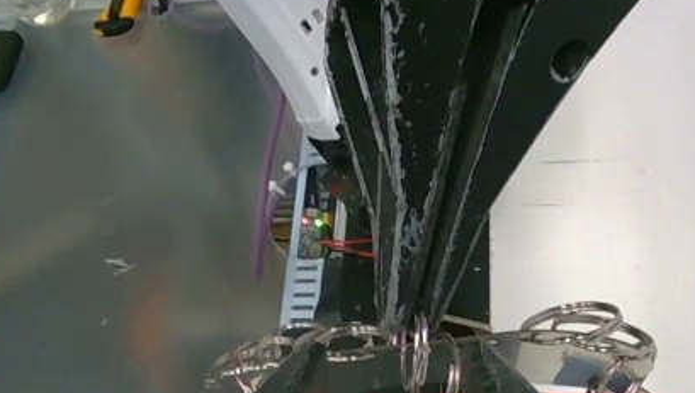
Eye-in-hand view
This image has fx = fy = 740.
Camera-to-pixel column 257, row 123 range? (in centimeters)
The camera is 68.9 centimetres from pixel column 257, row 123.
In this image, is pixel column 393, row 143 over 30 centimetres away from the camera?
no
Give me the range from the camera to pixel column 525, row 257. (in centimeters)
56.8 centimetres.
Is pixel column 573, row 91 more than 28 centimetres from where the picture was taken?
yes
What's the distance to pixel column 79, row 308 from the camera position? (in centimeters)
The camera is 62.6 centimetres from pixel column 79, row 308.
In three-dimensional space, how far apart are pixel column 641, row 296 and pixel column 393, row 143? (in centimeters)
Around 44.2 centimetres, point to point.
Of pixel column 641, row 296 and pixel column 233, row 128, which sits deeper in the scene?
Pixel column 233, row 128 is further.
